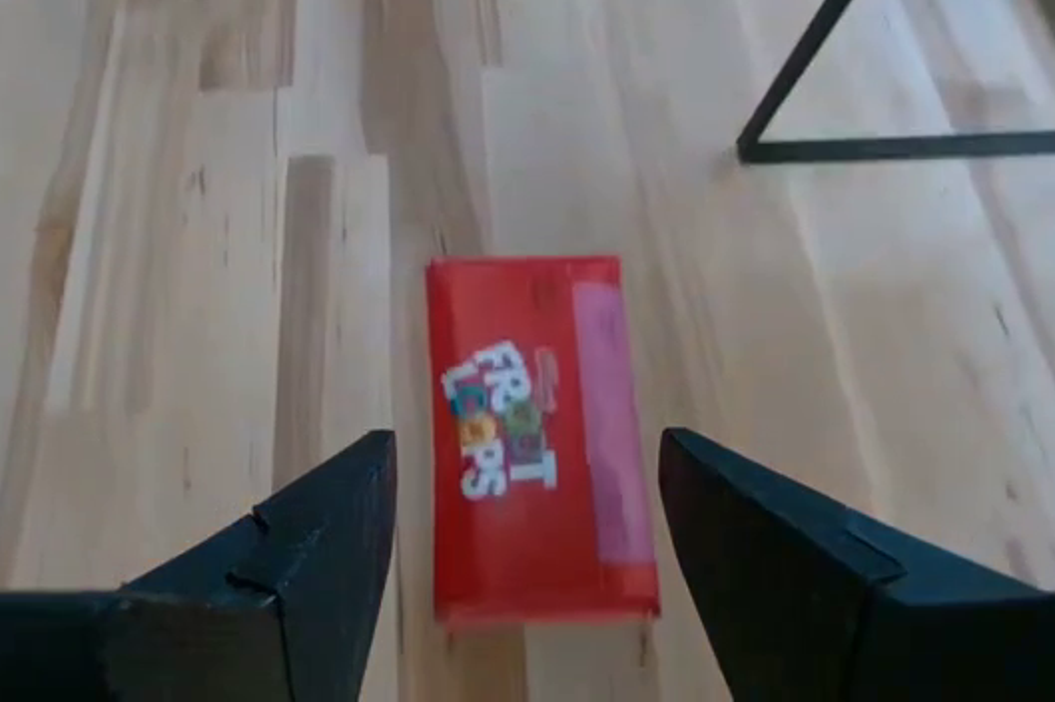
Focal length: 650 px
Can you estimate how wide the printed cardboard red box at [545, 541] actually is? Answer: 38 millimetres
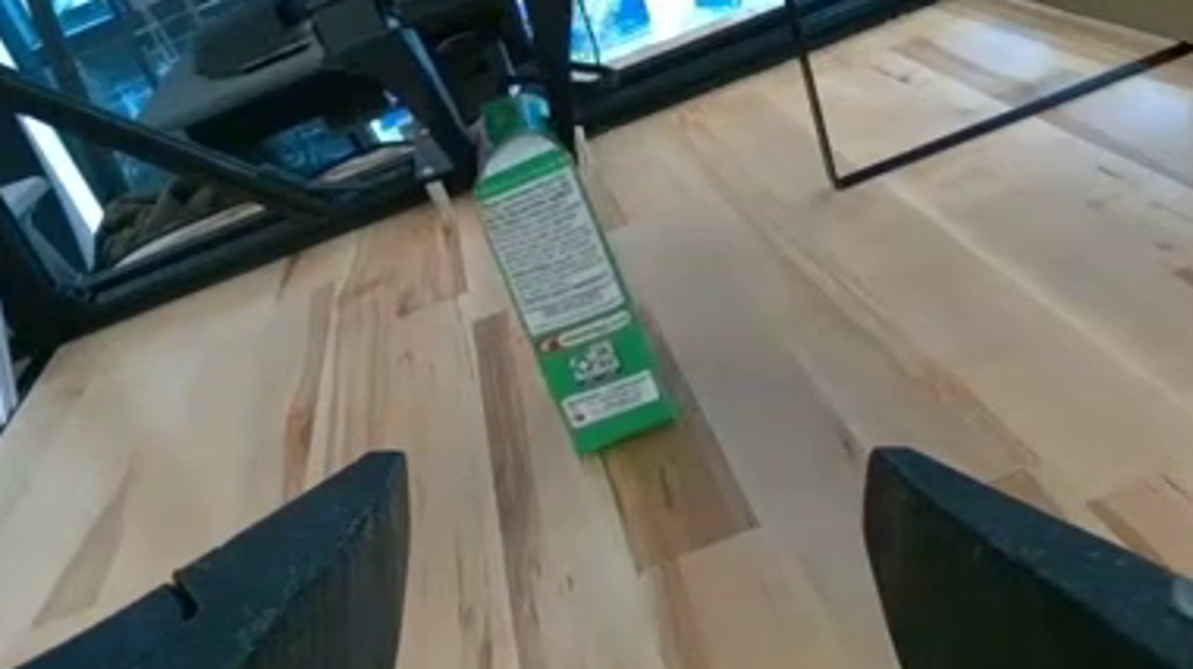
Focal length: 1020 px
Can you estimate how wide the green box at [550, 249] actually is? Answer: 38 millimetres
